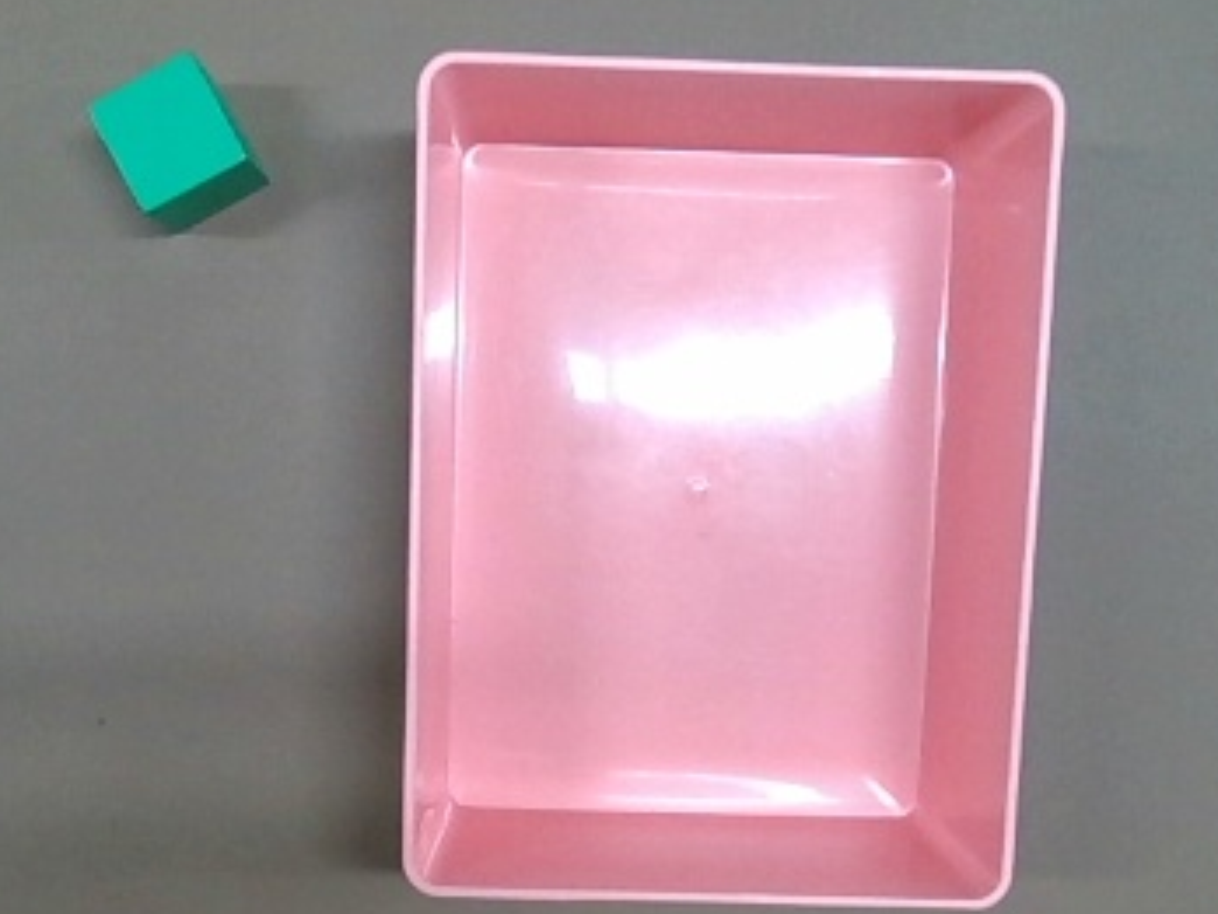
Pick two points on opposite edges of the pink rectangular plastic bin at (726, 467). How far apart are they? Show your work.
True size ≈ 32.4 cm
Edges: (723, 896), (741, 67)
Size in the image = √((741 − 723)² + (896 − 67)²) = 829 px
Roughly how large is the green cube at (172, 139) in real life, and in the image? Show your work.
True size ≈ 5.8 cm
Edges: (140, 80), (213, 211)
Size in the image = √((213 − 140)² + (211 − 80)²) = 150 px
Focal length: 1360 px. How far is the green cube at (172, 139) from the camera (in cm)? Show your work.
Distance from the camera = focal length × true size / size in the image = 1360 × 5.8 / 150 = 52.6 cm
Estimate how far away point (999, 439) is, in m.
0.559
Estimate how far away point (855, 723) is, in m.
0.630
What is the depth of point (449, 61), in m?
0.497
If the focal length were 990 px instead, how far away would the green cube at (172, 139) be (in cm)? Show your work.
Distance from the camera = focal length × true size / size in the image = 990 × 5.8 / 150 = 38.3 cm
